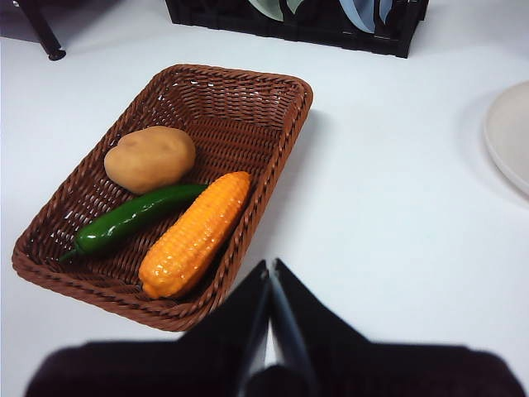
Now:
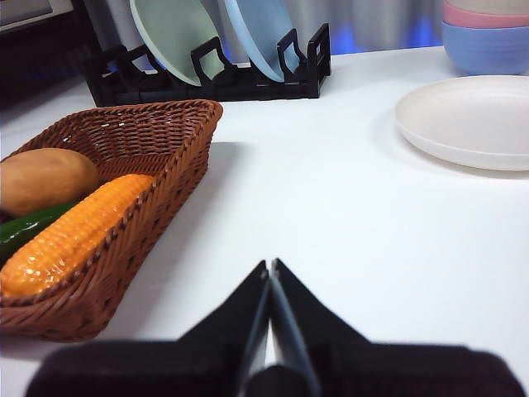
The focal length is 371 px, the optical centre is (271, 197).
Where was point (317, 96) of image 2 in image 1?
[406, 55]
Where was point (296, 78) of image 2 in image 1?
[386, 32]
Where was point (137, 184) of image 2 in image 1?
[238, 188]
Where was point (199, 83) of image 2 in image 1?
[281, 18]
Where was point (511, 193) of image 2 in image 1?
out of view
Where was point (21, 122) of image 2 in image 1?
[98, 30]
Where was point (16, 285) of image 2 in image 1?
[156, 283]
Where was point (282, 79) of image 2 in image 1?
[371, 31]
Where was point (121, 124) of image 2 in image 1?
[210, 85]
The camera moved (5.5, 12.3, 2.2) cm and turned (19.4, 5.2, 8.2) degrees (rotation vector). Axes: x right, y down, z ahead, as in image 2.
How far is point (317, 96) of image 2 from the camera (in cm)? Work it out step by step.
Same point in image 1: (406, 55)
Lens distortion: small
Without the rotation = (406, 55) rotated by (-19.4, -5.2, -8.2) degrees = (350, 175)
Shift in y = 175 − 96 = 79 px
Pixels from centre = 175 − 197 = -22 px
Depth = (focal length × move down − pixels from centre × move ahead) / shift = (371 × 12.3 − (-22) × 2.2) / 79 = (4563.3 − (-48.4)) / 79 = 4611.7 / 79 = 58.4 cm
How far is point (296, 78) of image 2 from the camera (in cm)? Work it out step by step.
Same point in image 1: (386, 32)
Lens distortion: small
Without the rotation = (386, 32) rotated by (-19.4, -5.2, -8.2) degrees = (328, 158)
Shift in y = 158 − 78 = 80 px
Pixels from centre = 158 − 197 = -39 px
Depth = (focal length × move down − pixels from centre × move ahead) / shift = (371 × 12.3 − (-39) × 2.2) / 80 = (4563.3 − (-85.8)) / 80 = 4649.1 / 80 = 58.1 cm
